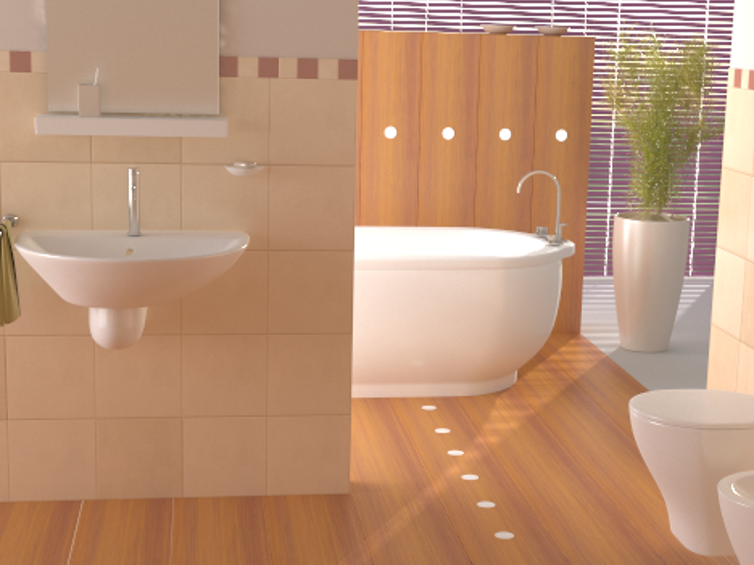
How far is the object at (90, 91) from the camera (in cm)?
420.0
